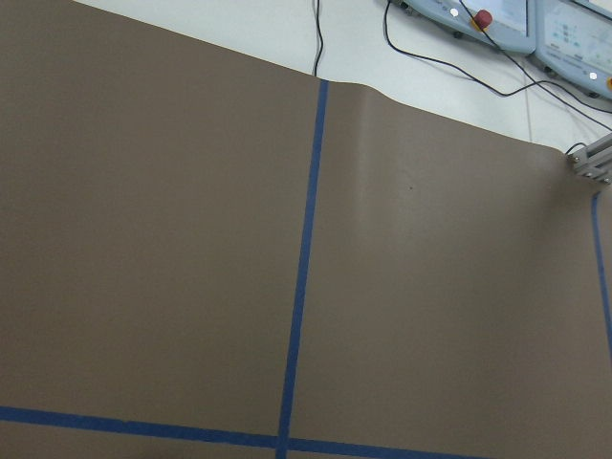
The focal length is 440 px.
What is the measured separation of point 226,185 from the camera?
45.1 cm

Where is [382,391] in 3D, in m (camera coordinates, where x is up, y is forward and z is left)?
(-0.155, 0.432, -0.074)

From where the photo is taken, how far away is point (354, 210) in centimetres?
48.8

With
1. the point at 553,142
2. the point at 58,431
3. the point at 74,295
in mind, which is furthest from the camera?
the point at 553,142

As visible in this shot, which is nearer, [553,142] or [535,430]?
[535,430]

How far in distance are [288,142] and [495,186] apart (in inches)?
10.72

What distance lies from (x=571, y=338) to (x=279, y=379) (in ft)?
1.168

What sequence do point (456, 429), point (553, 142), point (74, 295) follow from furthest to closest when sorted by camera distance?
point (553, 142)
point (456, 429)
point (74, 295)

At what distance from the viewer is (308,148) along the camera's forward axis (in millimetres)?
495

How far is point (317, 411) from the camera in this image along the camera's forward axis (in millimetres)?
408

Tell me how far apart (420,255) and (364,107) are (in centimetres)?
18.9

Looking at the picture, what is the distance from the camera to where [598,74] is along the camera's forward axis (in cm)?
83.5

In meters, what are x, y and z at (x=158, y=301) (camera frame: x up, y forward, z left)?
(-0.062, 0.396, 0.132)

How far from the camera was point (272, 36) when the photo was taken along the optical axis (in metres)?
0.663

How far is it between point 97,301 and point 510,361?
0.424 meters

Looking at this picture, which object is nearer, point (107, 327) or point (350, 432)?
point (107, 327)

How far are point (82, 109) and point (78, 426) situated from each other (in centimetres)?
28.6

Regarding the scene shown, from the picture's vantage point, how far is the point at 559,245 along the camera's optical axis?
1.849 ft

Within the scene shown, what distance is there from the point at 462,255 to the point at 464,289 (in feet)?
0.129

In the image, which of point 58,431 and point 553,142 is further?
point 553,142

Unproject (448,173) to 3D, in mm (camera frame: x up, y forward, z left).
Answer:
(72, 545, -175)

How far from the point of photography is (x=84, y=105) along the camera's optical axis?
433 millimetres

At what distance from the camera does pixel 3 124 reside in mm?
403
